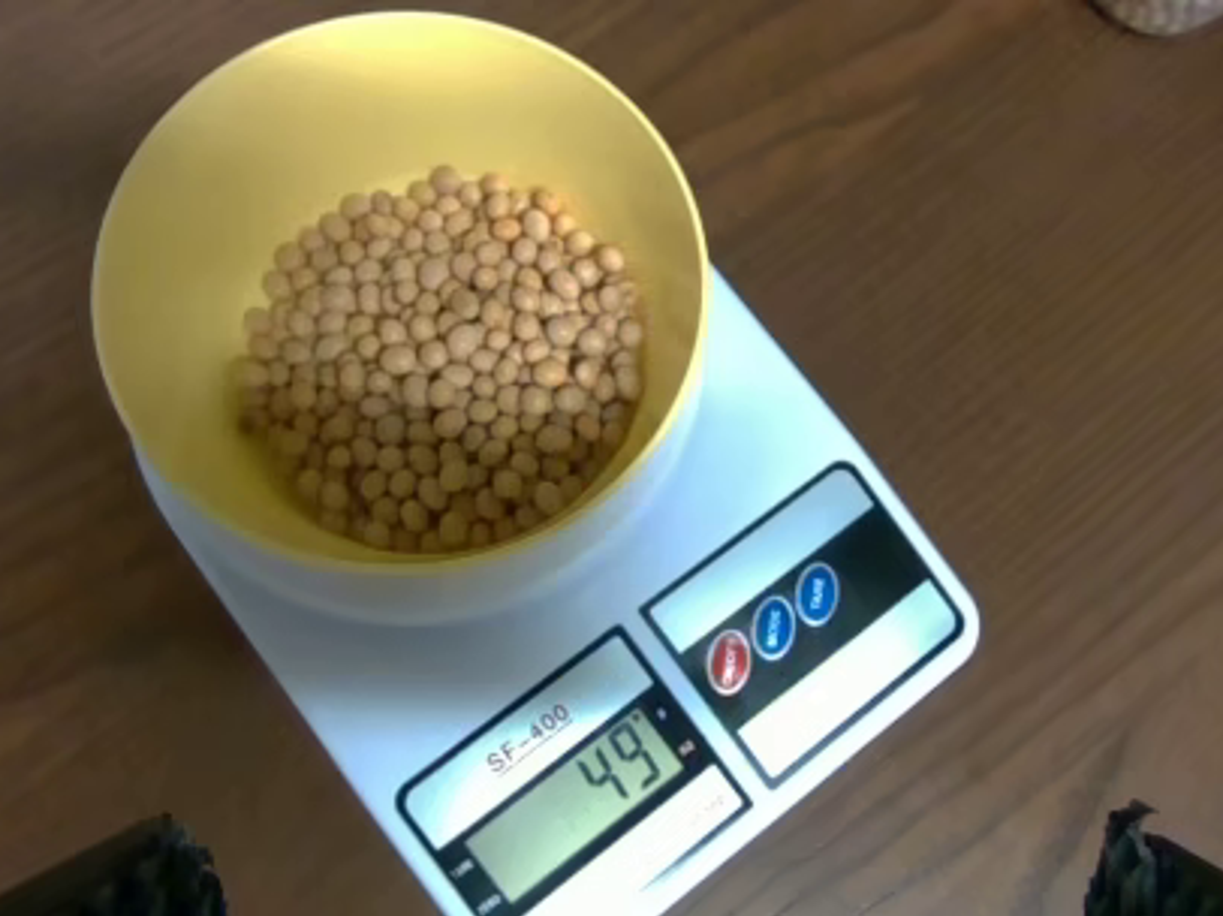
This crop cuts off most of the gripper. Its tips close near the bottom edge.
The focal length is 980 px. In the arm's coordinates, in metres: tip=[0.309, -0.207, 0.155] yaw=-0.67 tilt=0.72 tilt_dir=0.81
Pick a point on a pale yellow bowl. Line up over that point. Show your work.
Pale yellow bowl: pixel (399, 287)
Where the gripper would land: (608, 839)
Offset right in the image ≈ -0.053 m
Offset up in the image ≈ 0.124 m
Image right, in the arm's axes = (cos(yaw), sin(yaw)) = (cos(-0.67), sin(-0.67)) = (0.784, -0.621)
Image up, in the arm's axes = (-sin(yaw), cos(yaw)) = (0.621, 0.784)
Move = offset right · image right + offset up · image up = -0.053 · (0.784, -0.621) + 0.124 · (0.621, 0.784) = (0.035, 0.130) m
Goal = tip + move = (0.309, -0.207) + (0.035, 0.130) = (0.344, -0.077) m
Length of the move = √(0.035² + 0.130²) = 0.135 m
Lined up before moving (within 0.02 m)? 0.135 ≥ 0.02, so no
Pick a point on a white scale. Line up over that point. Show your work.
White scale: pixel (685, 679)
Where the gripper would land: (608, 839)
Offset right in the image ≈ 0.018 m
Offset up in the image ≈ 0.038 m
Image right, in the arm's axes = (cos(yaw), sin(yaw)) = (cos(-0.67), sin(-0.67)) = (0.784, -0.621)
Image up, in the arm's axes = (-sin(yaw), cos(yaw)) = (0.621, 0.784)
Move = offset right · image right + offset up · image up = 0.018 · (0.784, -0.621) + 0.038 · (0.621, 0.784) = (0.038, 0.019) m
Goal = tip + move = (0.309, -0.207) + (0.038, 0.019) = (0.347, -0.188) m
Length of the move = √(0.038² + 0.019²) = 0.042 m
Lined up before moving (within 0.02 m)? 0.042 ≥ 0.02, so no
